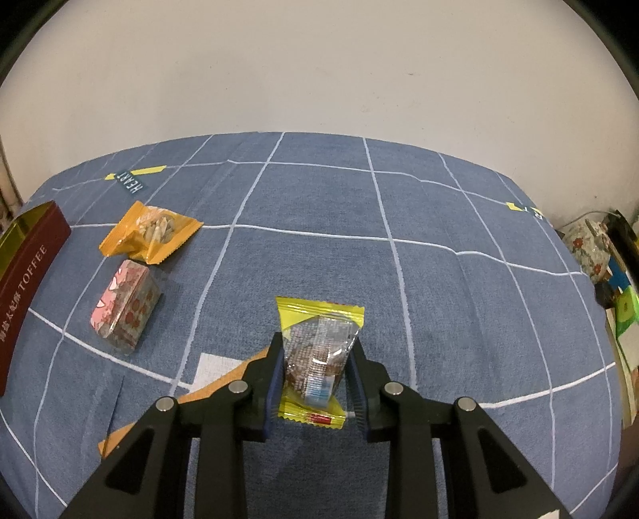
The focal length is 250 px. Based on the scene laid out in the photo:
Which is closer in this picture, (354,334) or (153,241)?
(354,334)

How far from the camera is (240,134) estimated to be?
34.3 centimetres

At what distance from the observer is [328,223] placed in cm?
19.7

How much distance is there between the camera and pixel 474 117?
0.275 metres

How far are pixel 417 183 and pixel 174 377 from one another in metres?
0.297

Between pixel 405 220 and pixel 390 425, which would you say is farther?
pixel 405 220

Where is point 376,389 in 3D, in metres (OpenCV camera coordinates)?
(0.021, 0.039, 0.075)

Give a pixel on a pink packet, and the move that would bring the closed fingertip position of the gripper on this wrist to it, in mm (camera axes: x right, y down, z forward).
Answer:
(126,306), offset (-106, -20, -23)

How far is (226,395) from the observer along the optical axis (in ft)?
0.225

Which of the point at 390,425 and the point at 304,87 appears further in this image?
the point at 304,87

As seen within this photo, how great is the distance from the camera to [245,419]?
2.51 inches

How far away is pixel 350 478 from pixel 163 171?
14.70 inches

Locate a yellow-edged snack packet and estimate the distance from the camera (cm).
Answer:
(320, 351), 9.9 cm

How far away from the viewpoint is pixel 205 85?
0.282m

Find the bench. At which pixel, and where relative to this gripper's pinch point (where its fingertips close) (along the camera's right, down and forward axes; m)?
(439, 300), offset (0.083, -0.020, 0.022)

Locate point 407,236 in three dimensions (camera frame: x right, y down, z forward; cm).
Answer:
(7.6, -3.2, 19.1)

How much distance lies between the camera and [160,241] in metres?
0.150

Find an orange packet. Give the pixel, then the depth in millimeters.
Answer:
(152, 232), 151 millimeters

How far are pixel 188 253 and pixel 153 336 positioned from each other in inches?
2.77

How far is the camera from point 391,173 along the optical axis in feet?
0.871

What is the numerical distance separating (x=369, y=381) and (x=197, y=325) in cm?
10.3
